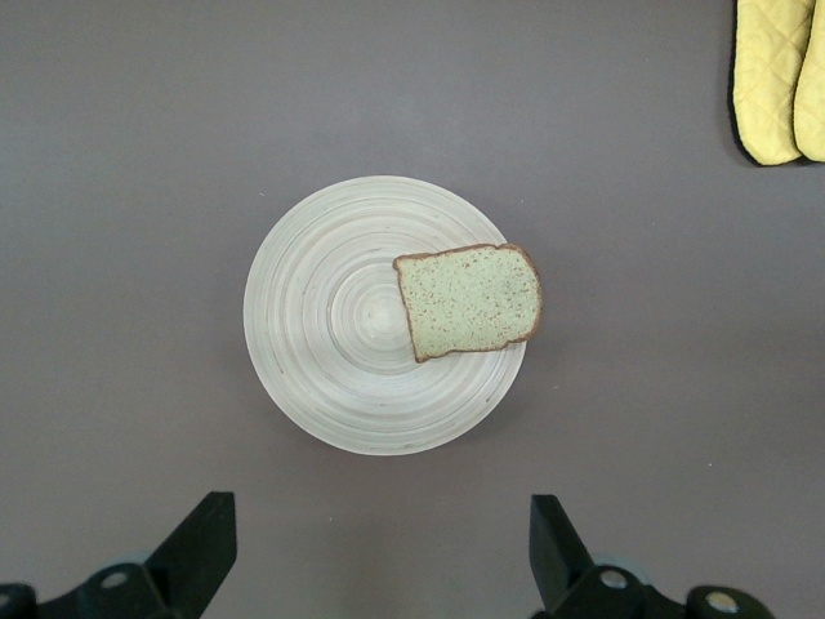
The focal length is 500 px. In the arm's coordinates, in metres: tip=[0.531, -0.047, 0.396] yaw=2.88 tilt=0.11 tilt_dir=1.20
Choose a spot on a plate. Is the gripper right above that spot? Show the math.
Plate: at (325, 316)
Going straight down, the gripper lands at: (410, 306)
Gap right in the picture ~ -0.094 m
Gap up in the picture ~ -0.013 m
Picture right, in the arm's axes = (cos(yaw), sin(yaw)) = (cos(2.88), sin(2.88)) = (-0.966, 0.259)
Picture up, in the arm's axes = (-sin(yaw), cos(yaw)) = (-0.259, -0.966)
Move = gap right * picture right + gap up * picture up = -0.094 * (-0.966, 0.259) + (-0.013) * (-0.259, -0.966) = (0.094, -0.012) m
New position = tip + move = (0.531, -0.047) + (0.094, -0.012) = (0.625, -0.059) m
Length of the move = sqrt(0.094**2 + (-0.012)**2) = 0.095 m
Lined up (within 0.02 m)? 0.095 >= 0.02, so no
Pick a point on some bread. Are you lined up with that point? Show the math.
Bread: at (471, 299)
Going straight down, the gripper lands at: (410, 306)
Gap right in the picture ~ 0.062 m
Gap up in the picture ~ 0.008 m
Picture right, in the arm's axes = (cos(yaw), sin(yaw)) = (cos(2.88), sin(2.88)) = (-0.966, 0.259)
Picture up, in the arm's axes = (-sin(yaw), cos(yaw)) = (-0.259, -0.966)
Move = gap right * picture right + gap up * picture up = 0.062 * (-0.966, 0.259) + 0.008 * (-0.259, -0.966) = (-0.062, 0.008) m
New position = tip + move = (0.531, -0.047) + (-0.062, 0.008) = (0.469, -0.039) m
Length of the move = sqrt((-0.062)**2 + 0.008**2) = 0.063 m
Lined up (within 0.02 m)? 0.063 >= 0.02, so no
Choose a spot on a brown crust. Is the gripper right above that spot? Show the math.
Brown crust: at (508, 245)
Going straight down, the gripper lands at: (410, 306)
Gap right in the picture ~ 0.097 m
Gap up in the picture ~ 0.063 m
Picture right, in the arm's axes = (cos(yaw), sin(yaw)) = (cos(2.88), sin(2.88)) = (-0.966, 0.259)
Picture up, in the arm's axes = (-sin(yaw), cos(yaw)) = (-0.259, -0.966)
Move = gap right * picture right + gap up * picture up = 0.097 * (-0.966, 0.259) + 0.063 * (-0.259, -0.966) = (-0.110, -0.036) m
New position = tip + move = (0.531, -0.047) + (-0.110, -0.036) = (0.421, -0.083) m
Length of the move = sqrt((-0.110)**2 + (-0.036)**2) = 0.116 m
Lined up (within 0.02 m)? 0.116 >= 0.02, so no
